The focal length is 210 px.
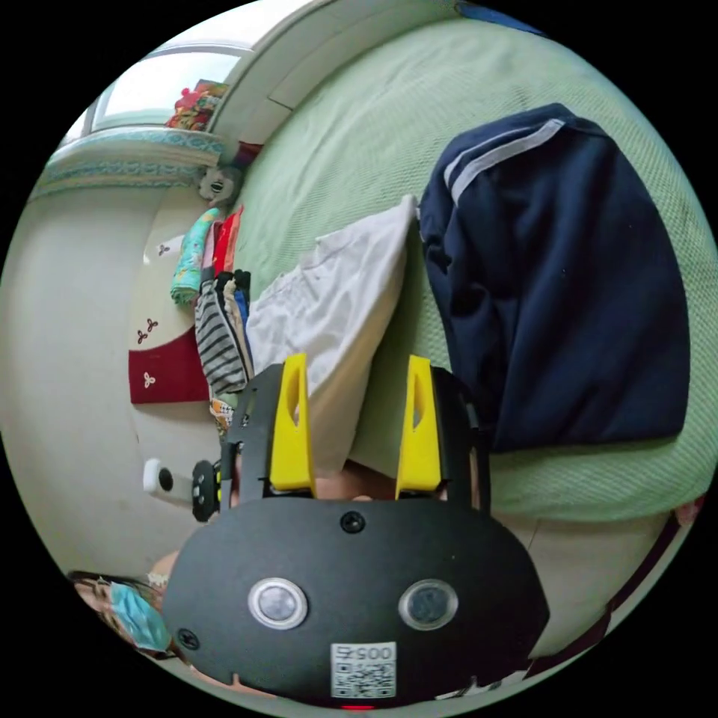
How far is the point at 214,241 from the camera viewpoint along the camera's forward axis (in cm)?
85.9

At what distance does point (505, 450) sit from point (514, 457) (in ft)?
0.11

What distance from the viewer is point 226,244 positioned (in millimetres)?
880

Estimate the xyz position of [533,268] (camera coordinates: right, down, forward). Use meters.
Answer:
(0.126, -0.069, 0.111)

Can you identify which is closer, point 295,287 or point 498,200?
point 498,200

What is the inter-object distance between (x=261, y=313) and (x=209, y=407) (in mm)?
1100

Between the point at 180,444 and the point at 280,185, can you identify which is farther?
the point at 180,444

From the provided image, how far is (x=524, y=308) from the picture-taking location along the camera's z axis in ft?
0.39

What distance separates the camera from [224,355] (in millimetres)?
541

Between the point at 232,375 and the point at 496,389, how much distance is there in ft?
2.07

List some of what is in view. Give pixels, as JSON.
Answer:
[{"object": "white t-shirt", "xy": [336, 314]}, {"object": "folded navy garment", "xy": [568, 284]}]

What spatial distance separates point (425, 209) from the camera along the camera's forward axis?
6.24 inches

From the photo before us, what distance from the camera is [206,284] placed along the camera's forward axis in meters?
0.50

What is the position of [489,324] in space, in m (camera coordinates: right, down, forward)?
(0.088, -0.027, 0.126)

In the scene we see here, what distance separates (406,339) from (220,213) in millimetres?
1388

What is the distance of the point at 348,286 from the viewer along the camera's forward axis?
0.845 feet

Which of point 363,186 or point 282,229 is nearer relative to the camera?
point 363,186

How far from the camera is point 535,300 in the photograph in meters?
0.11
